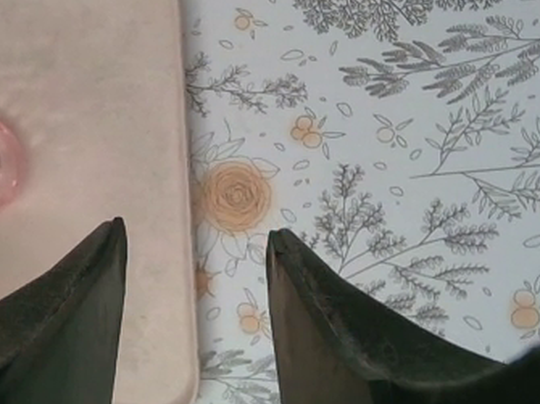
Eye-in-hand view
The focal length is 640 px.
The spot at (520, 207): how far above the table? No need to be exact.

0 cm

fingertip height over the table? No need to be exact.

19 cm

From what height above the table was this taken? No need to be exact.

33 cm

